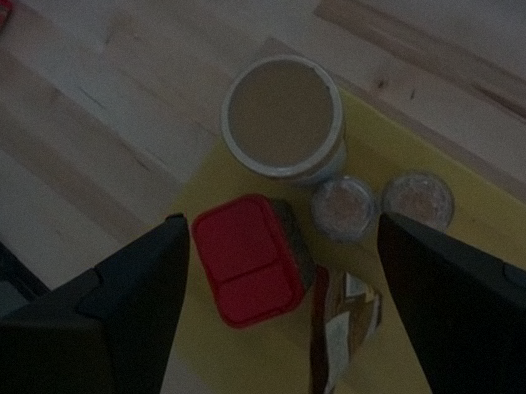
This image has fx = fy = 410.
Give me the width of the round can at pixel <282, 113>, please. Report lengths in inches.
approximately 2.3 inches
